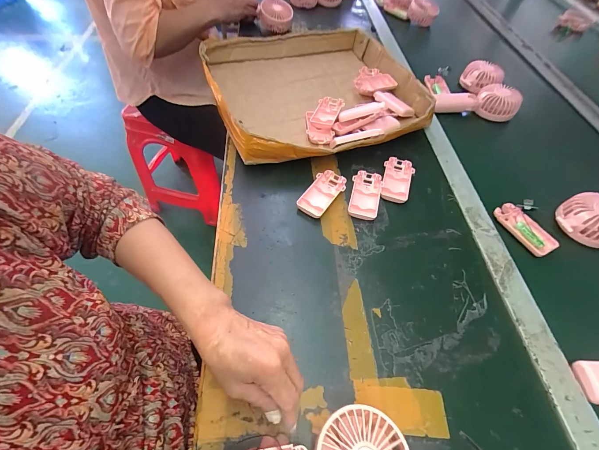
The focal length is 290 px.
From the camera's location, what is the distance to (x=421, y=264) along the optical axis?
0.42 meters

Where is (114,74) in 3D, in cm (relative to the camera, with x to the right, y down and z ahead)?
(-55.9, -45.1, 87.5)

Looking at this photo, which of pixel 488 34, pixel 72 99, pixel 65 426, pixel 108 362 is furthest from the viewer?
pixel 72 99

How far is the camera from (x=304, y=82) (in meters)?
0.69

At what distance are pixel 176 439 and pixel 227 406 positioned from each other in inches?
3.05

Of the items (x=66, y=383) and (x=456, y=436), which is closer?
(x=66, y=383)

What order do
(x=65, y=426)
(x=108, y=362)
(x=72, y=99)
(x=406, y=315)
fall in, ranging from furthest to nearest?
(x=72, y=99) → (x=406, y=315) → (x=108, y=362) → (x=65, y=426)

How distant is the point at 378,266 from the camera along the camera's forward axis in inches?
16.36

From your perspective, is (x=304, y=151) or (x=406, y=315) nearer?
(x=406, y=315)

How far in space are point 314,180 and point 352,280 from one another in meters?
0.18

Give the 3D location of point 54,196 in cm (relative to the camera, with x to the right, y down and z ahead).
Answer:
(-20.8, -2.4, 24.5)

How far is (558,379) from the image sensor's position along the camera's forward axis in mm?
339

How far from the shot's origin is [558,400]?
12.94 inches

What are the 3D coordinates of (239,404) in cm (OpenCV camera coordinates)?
(-6.4, 19.3, 30.7)

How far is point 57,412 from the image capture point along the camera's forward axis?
0.628 ft

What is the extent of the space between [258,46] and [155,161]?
1.03 metres

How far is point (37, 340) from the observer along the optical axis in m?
0.19

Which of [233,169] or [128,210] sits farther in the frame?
[233,169]

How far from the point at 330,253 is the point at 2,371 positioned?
34.0 cm

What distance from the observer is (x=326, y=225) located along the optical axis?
1.478 ft

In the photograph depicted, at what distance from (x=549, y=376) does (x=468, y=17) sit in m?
1.10

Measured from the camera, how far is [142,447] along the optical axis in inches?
11.03

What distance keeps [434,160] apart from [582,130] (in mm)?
333
